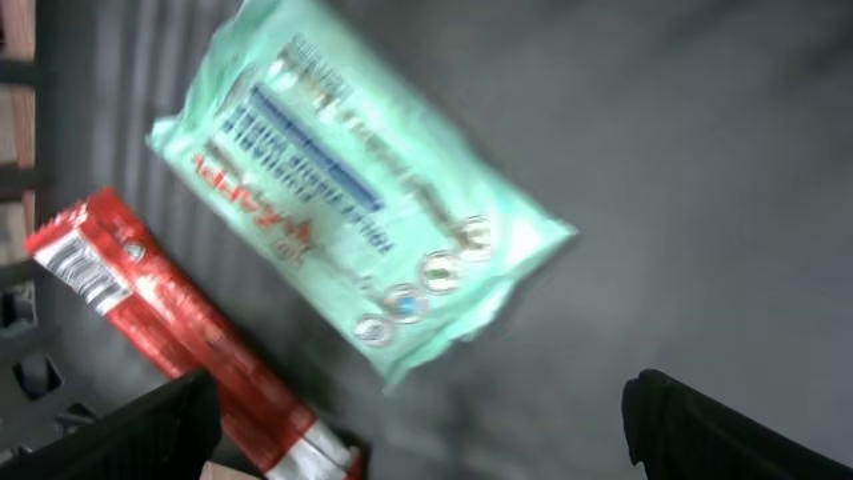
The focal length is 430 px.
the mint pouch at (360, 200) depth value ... 12.9 cm
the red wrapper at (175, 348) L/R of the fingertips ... Left
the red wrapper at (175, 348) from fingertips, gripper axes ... Left 9.2 cm, down 3.3 cm, forward 5.3 cm
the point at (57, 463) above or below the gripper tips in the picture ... Below
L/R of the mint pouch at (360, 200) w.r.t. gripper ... Left
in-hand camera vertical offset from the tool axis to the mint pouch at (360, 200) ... Up 2.6 cm
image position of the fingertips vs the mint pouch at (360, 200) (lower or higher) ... Lower
